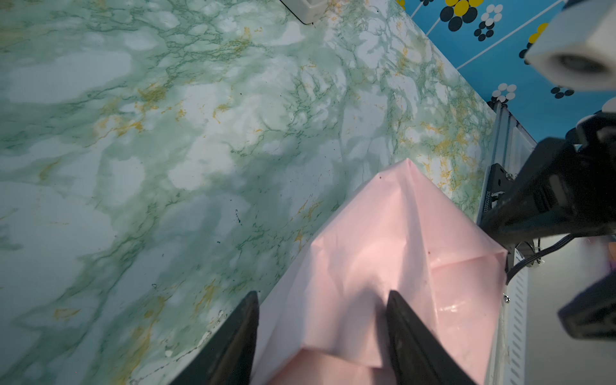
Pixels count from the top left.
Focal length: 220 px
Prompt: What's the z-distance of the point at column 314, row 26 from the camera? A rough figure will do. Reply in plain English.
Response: From where the picture was taken, the point at column 314, row 26 is about 33 centimeters away.

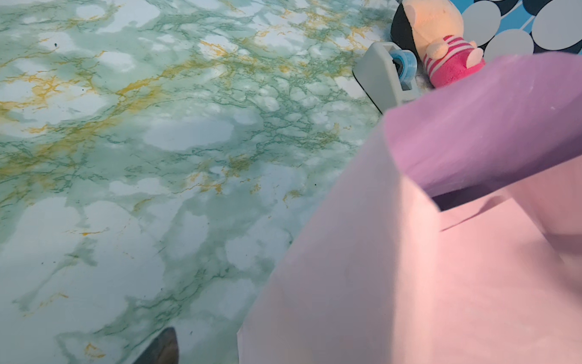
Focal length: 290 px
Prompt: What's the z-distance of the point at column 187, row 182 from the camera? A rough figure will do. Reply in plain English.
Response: From where the picture was taken, the point at column 187, row 182 is about 24 centimeters away.

